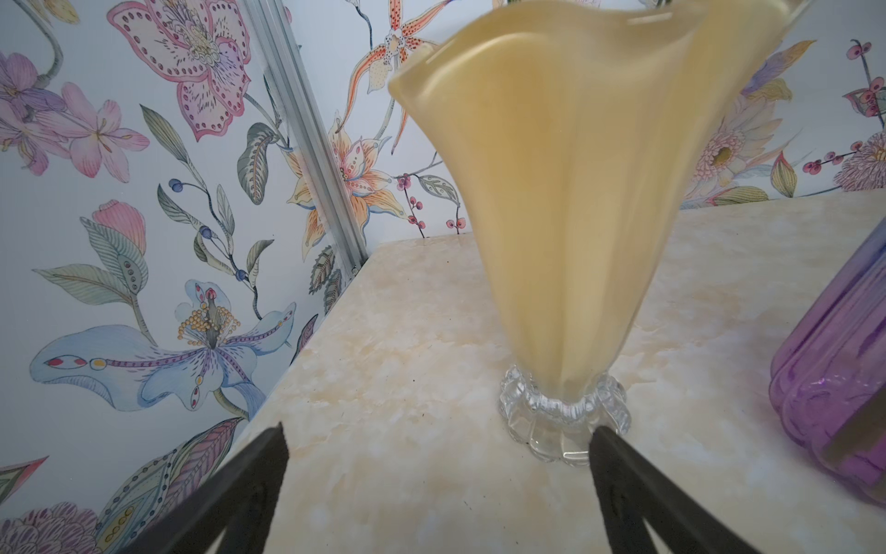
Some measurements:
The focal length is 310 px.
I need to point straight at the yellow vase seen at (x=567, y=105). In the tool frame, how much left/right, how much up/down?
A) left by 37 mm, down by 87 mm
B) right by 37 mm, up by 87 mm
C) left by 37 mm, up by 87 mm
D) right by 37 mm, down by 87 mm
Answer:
B
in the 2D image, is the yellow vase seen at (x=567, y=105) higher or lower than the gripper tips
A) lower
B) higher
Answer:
B
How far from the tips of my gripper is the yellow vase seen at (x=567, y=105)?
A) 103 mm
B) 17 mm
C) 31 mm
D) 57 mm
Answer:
A
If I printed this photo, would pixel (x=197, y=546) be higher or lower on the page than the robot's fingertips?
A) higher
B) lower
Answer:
B
